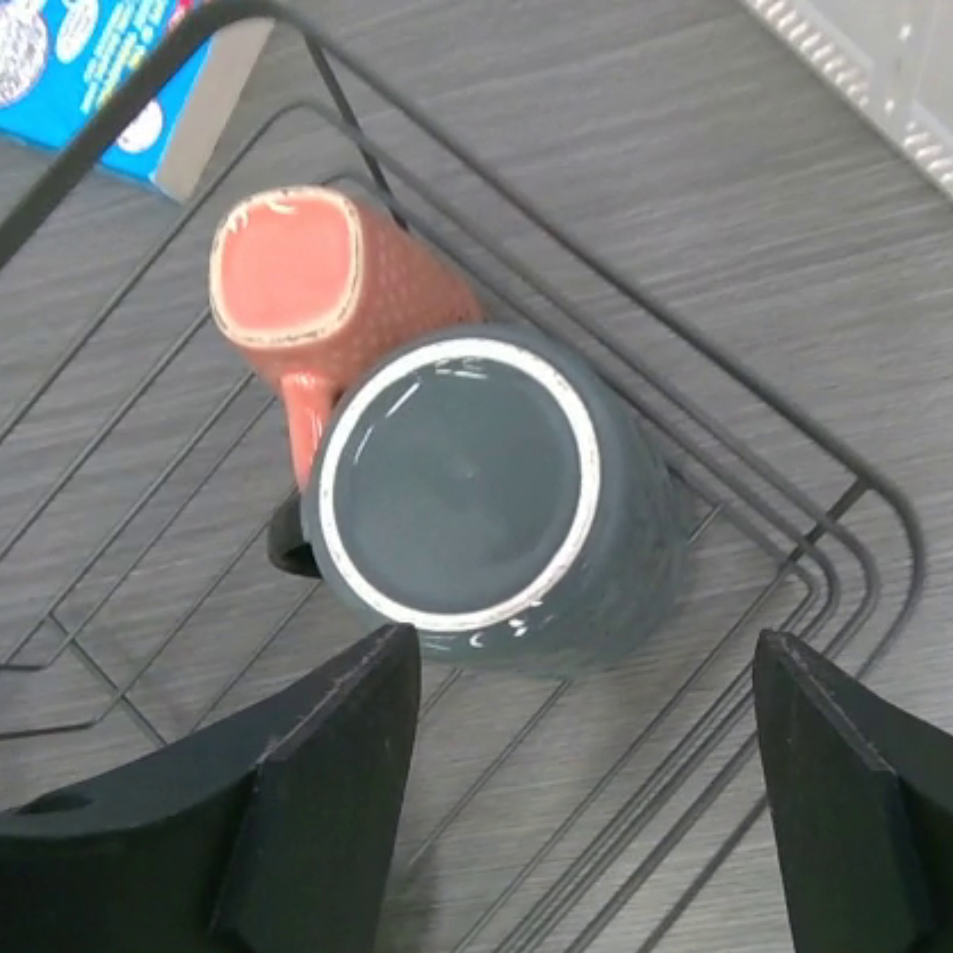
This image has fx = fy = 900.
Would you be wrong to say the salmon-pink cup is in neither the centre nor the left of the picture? yes
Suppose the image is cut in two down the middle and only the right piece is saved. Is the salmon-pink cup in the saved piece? no
